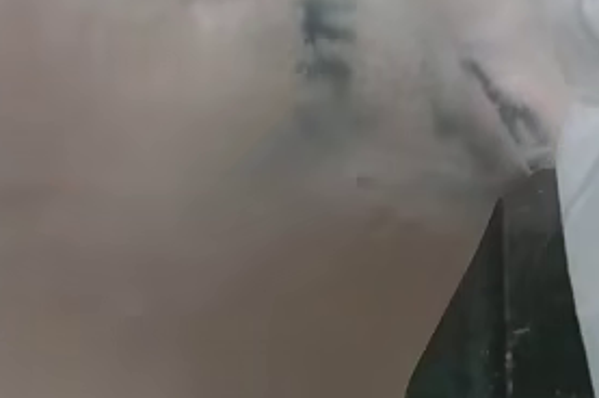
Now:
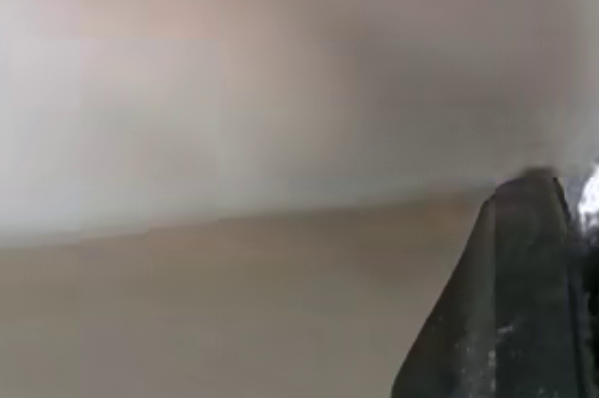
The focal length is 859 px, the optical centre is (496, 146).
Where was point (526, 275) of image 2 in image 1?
on the gripper
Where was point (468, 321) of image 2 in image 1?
on the gripper
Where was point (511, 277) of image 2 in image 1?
on the gripper
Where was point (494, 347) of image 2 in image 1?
on the gripper
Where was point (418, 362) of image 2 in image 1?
on the gripper
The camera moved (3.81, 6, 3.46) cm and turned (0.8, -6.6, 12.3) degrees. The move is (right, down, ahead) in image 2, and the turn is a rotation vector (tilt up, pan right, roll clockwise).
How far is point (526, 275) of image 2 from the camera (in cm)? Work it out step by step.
In image 1: it moves with the camera, so can't triangulate
Depth by eye: about 7.0 cm
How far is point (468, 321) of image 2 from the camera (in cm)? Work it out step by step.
In image 1: it moves with the camera, so can't triangulate
Depth by eye: about 6.8 cm
